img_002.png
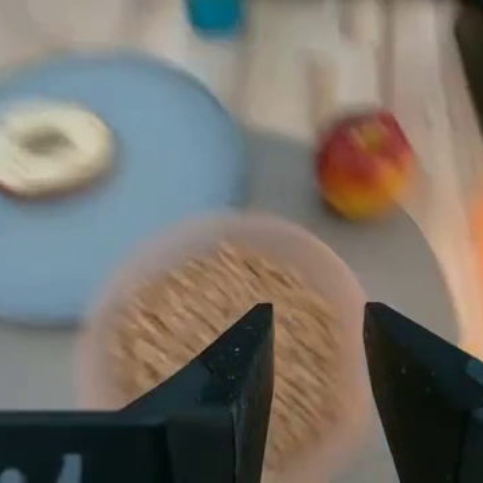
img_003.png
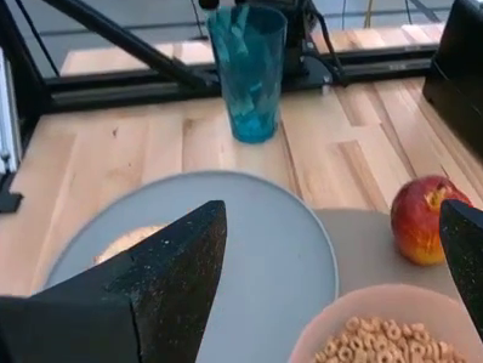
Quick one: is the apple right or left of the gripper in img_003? Right.
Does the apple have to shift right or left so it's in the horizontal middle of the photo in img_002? Left.
